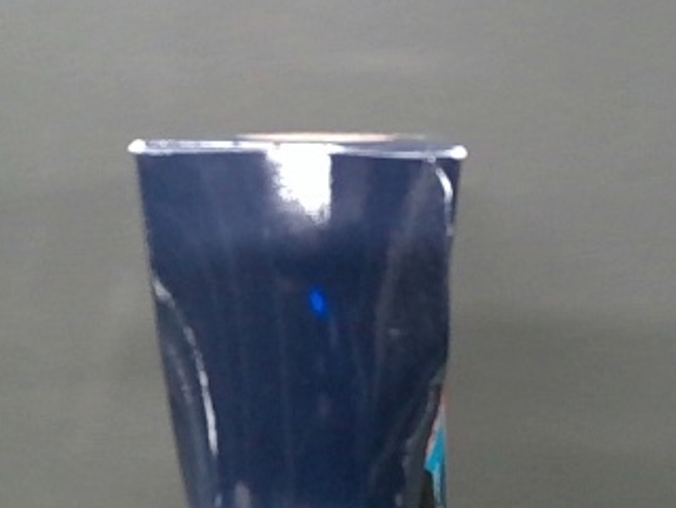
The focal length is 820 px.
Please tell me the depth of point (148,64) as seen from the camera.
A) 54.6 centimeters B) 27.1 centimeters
B
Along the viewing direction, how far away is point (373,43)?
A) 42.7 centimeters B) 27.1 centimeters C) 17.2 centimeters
B
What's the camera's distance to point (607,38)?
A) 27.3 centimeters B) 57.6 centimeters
A
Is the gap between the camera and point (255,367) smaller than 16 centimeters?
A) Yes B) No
A
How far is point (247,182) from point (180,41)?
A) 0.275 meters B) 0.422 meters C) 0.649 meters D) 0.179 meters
D
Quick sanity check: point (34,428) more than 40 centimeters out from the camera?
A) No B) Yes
A
